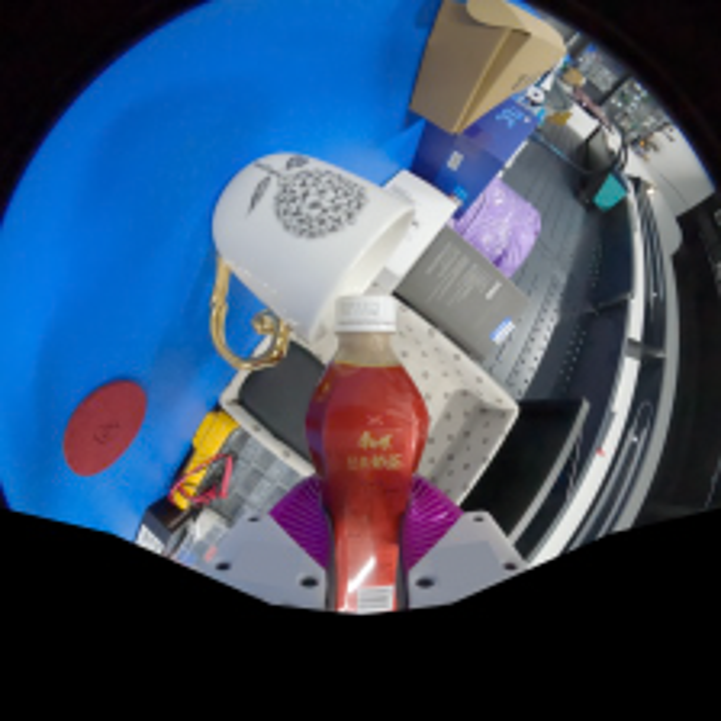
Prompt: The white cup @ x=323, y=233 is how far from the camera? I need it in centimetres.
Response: It's 10 cm away.

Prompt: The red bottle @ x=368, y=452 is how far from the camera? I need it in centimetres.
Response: It's 9 cm away.

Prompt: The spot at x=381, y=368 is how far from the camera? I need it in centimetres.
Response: It's 10 cm away.

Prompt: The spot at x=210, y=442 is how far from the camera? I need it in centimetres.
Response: It's 30 cm away.

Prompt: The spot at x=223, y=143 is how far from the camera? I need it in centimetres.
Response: It's 8 cm away.

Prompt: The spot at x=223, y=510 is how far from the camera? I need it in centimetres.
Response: It's 39 cm away.

